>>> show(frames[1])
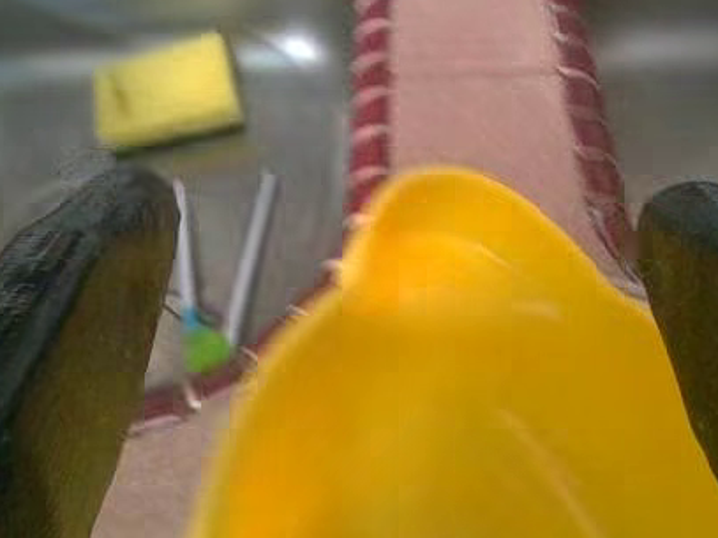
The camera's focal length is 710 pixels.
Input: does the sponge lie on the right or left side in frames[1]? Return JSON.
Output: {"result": "left"}
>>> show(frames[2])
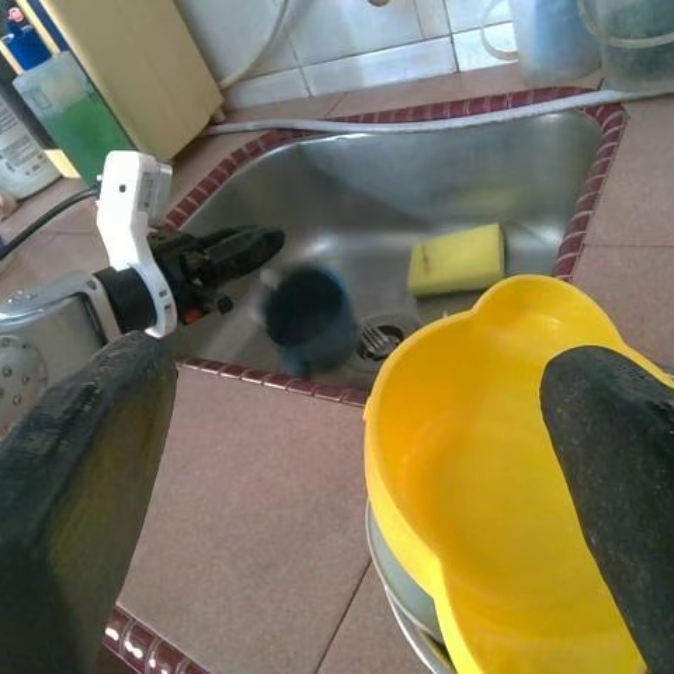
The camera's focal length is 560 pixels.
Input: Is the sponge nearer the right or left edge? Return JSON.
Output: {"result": "right"}
